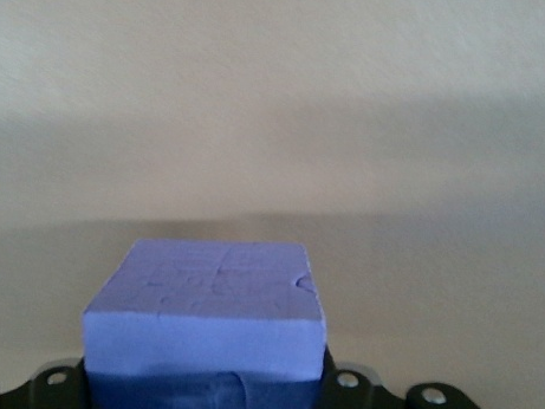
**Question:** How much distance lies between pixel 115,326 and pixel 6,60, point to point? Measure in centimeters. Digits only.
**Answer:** 15.7

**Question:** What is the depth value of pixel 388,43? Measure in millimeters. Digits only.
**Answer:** 211

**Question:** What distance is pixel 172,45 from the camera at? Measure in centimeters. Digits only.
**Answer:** 20.4

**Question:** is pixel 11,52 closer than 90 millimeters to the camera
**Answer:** No

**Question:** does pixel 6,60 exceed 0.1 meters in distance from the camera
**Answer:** Yes

